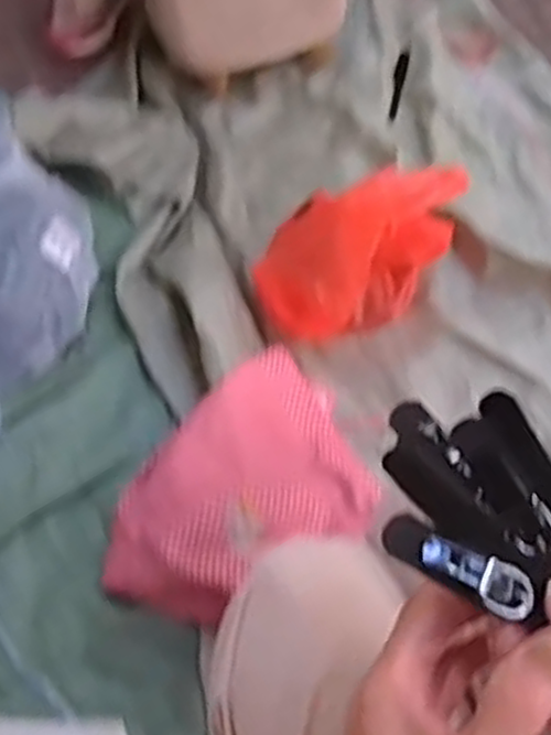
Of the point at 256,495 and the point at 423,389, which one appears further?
the point at 423,389

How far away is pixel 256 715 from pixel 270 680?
0.72 inches

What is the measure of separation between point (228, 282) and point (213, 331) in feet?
0.266

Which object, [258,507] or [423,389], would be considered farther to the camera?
[423,389]

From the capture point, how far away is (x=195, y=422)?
83.7cm

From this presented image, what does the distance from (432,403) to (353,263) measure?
6.96 inches

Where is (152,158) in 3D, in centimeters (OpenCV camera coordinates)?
(-15.6, -26.8, 106.9)

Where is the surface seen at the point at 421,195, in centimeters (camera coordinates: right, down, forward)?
(15.2, -17.9, 85.5)

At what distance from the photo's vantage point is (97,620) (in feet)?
2.688

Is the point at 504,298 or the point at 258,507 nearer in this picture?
the point at 258,507

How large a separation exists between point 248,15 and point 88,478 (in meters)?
0.583

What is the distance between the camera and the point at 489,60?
1102 mm

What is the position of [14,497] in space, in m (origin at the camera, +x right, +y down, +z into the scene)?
(-0.270, 0.135, 0.882)

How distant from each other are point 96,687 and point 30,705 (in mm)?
63

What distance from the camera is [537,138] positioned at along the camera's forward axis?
1049 millimetres

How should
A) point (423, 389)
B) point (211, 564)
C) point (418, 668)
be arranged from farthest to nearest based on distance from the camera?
point (423, 389) > point (211, 564) > point (418, 668)

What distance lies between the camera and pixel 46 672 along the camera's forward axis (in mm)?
801

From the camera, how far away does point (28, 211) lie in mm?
934

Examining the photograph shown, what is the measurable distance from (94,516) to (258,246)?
370 millimetres

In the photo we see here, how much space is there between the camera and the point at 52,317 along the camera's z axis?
96.1 centimetres

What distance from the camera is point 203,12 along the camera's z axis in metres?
1.002

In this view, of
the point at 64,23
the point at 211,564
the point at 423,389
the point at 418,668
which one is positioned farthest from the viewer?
the point at 64,23

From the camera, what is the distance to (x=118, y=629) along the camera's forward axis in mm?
814
